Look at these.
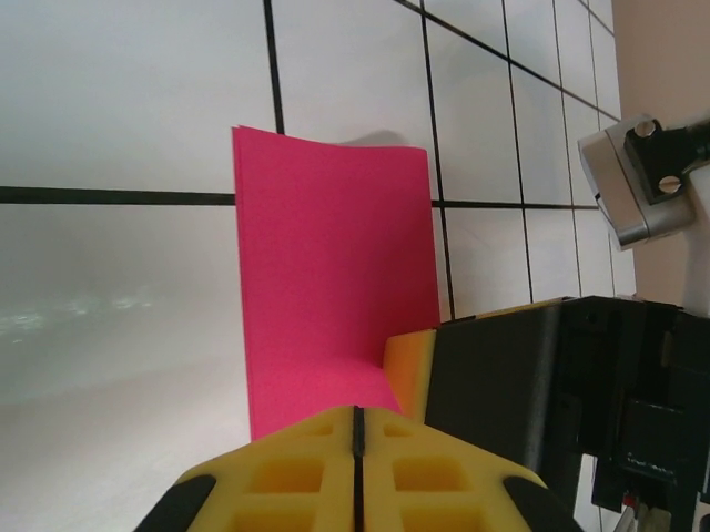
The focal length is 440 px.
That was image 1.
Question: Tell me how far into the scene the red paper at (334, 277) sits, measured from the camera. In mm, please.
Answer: roughly 174 millimeters

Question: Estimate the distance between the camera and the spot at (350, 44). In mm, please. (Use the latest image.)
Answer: roughly 186 millimeters

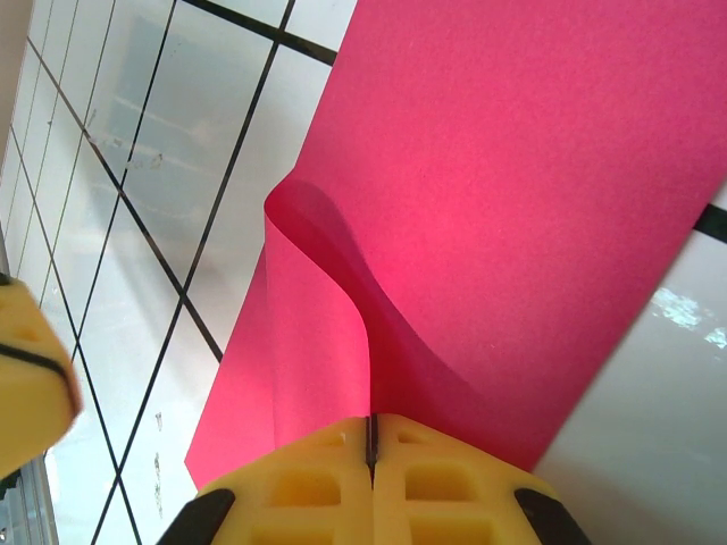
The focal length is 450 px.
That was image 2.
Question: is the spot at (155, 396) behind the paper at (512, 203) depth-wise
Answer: yes

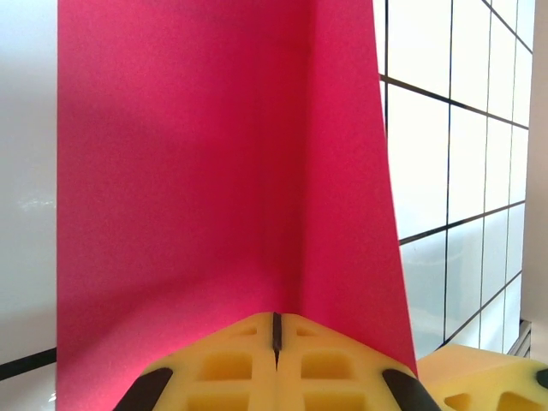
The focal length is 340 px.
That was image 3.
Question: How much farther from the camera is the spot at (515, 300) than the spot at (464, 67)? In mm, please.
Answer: roughly 182 millimeters

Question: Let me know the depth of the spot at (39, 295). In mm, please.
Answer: roughly 87 millimeters

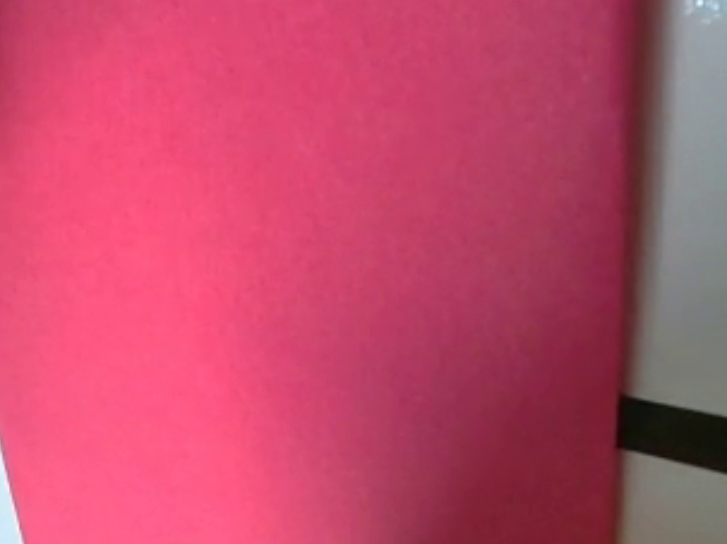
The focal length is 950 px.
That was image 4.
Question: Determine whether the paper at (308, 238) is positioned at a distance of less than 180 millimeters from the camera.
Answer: yes

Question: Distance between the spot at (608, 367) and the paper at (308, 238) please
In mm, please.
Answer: roughly 28 millimeters

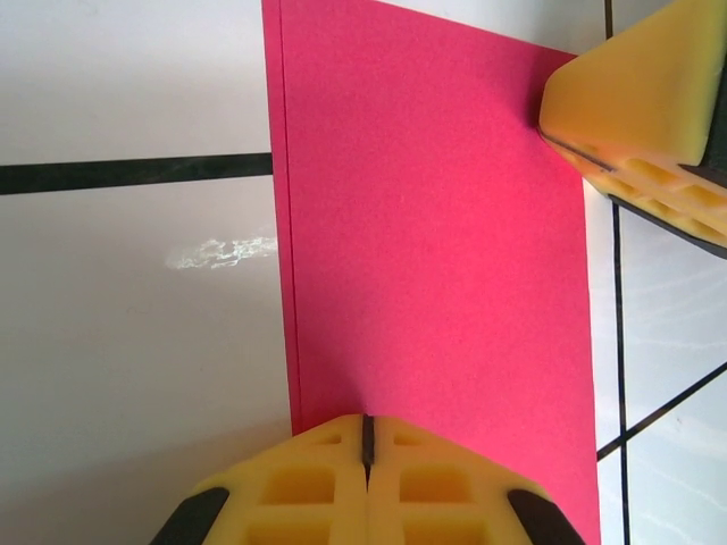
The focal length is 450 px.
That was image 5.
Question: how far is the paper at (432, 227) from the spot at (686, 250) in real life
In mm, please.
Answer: roughly 129 millimeters

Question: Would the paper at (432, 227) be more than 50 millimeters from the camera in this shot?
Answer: yes

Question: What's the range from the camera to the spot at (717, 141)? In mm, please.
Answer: roughly 81 millimeters

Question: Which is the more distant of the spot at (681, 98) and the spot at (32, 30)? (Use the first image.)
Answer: the spot at (681, 98)

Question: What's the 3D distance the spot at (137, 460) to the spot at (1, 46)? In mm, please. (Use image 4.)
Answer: roughly 49 millimeters

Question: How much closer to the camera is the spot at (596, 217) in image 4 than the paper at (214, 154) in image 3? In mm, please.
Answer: 56 millimeters

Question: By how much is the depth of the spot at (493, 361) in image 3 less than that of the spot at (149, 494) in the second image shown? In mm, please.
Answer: 85 millimeters

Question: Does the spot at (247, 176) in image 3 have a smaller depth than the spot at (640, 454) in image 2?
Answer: no

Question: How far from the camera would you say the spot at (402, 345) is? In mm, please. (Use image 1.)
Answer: roughly 161 millimeters

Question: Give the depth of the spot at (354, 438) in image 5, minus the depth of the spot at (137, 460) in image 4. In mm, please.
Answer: -32 millimeters

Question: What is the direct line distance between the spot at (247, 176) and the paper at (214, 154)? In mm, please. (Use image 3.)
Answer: roughly 16 millimeters

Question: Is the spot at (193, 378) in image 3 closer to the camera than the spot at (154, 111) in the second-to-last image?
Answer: yes

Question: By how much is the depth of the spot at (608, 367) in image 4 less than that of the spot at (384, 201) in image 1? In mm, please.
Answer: 133 millimeters

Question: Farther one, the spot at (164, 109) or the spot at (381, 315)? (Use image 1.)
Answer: the spot at (381, 315)

